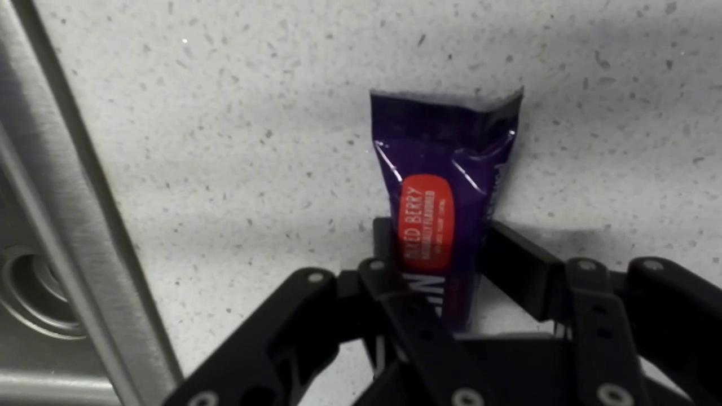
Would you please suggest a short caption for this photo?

Gripper around a purple packet

In terms of distance to the camera, which is greater: the bar @ column 426, row 220 or the point at column 403, row 301?

The bar @ column 426, row 220.

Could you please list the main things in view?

Purple packet, black gripper, speckled countertop, metal sink

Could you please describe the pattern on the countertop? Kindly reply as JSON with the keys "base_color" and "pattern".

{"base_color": "light grey", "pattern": "speckled"}

